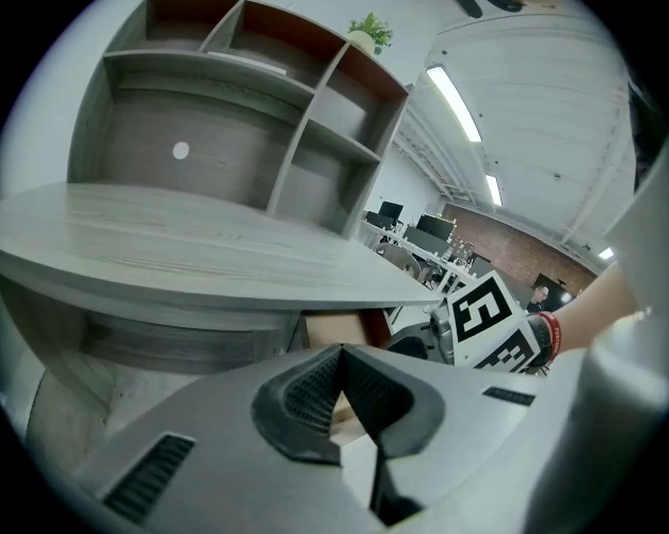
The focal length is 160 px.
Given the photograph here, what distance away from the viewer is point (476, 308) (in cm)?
11.2

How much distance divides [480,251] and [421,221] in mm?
3069

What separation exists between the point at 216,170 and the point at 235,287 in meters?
0.453

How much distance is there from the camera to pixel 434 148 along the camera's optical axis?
95.39 inches

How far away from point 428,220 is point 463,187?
2.522 meters

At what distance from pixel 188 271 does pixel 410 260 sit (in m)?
1.831

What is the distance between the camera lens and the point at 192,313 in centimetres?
14.1

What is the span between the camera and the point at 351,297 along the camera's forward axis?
171 millimetres

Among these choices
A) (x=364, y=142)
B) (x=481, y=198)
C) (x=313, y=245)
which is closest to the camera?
(x=313, y=245)

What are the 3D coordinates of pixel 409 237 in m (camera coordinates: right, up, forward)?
(1.248, 0.503, 2.520)

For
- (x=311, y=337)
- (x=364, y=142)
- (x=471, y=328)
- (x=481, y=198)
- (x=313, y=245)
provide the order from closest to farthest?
(x=471, y=328), (x=311, y=337), (x=313, y=245), (x=364, y=142), (x=481, y=198)

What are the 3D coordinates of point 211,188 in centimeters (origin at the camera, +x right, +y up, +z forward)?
(-35.1, 22.6, 37.0)

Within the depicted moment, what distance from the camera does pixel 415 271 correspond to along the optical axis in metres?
1.603

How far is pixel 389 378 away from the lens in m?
0.064

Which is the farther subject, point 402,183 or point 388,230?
point 402,183

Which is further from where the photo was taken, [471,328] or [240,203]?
[240,203]

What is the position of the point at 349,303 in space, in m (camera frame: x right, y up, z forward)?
(0.016, -0.038, 0.166)

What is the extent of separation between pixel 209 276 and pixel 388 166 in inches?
164.88

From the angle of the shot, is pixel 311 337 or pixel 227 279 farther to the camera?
pixel 311 337

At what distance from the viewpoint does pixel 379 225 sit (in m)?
3.154

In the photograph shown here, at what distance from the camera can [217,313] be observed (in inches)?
6.10

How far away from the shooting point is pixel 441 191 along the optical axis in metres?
4.048

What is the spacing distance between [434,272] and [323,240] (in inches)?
111.44
